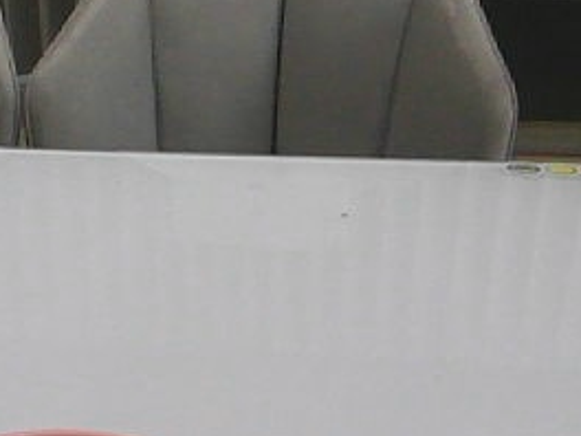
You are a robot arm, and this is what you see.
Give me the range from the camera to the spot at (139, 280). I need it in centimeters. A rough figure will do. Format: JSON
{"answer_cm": 66}
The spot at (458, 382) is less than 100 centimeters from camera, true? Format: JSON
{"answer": true}
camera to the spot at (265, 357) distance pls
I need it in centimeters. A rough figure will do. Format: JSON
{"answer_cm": 57}
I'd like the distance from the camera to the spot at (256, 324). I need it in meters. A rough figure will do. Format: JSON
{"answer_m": 0.61}
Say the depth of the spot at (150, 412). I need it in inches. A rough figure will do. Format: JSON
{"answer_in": 20}
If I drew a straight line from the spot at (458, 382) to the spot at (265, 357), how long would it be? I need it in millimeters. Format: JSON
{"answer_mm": 100}
